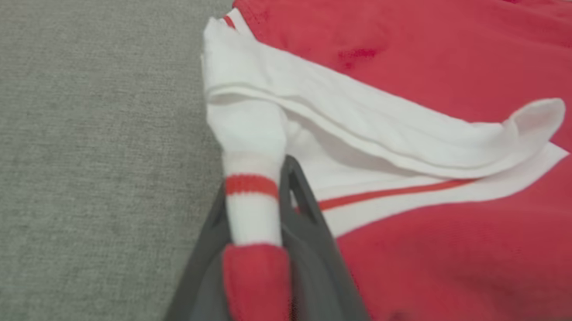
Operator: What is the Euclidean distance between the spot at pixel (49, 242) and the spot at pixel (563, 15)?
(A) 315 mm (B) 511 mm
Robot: (A) 315 mm
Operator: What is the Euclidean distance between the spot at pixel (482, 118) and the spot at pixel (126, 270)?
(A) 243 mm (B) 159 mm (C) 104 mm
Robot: (B) 159 mm
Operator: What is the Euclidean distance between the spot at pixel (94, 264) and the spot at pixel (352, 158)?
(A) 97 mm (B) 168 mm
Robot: (A) 97 mm
